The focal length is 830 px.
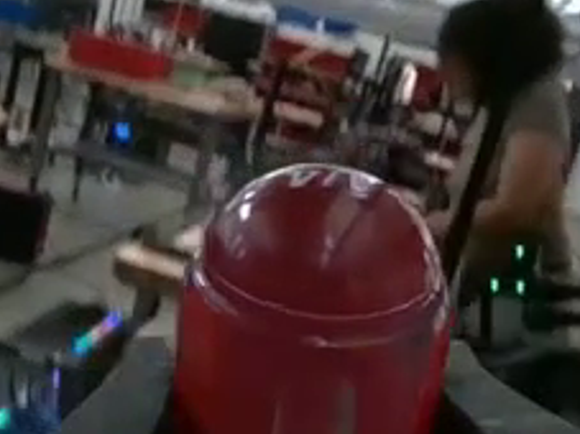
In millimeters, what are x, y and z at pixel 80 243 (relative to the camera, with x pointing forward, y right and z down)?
(4962, -1281, 164)

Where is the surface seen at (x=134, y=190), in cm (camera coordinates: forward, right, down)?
(578.1, -110.6, -18.7)

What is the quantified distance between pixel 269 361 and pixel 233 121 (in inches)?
188.91

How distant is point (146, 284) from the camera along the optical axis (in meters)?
2.004

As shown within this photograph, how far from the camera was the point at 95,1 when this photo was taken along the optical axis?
5.329m

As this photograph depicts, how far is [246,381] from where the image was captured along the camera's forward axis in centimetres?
7.9

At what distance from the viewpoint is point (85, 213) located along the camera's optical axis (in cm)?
533.7

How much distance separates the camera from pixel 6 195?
4.269 metres

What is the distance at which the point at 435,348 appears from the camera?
0.084m

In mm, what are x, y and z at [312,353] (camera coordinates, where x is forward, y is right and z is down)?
(77, 2, 13)

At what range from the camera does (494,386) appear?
0.093 meters

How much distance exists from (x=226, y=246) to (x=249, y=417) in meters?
0.017

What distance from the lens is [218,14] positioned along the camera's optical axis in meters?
5.376

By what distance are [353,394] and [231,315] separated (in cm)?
1.4

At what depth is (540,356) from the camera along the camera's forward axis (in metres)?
0.564
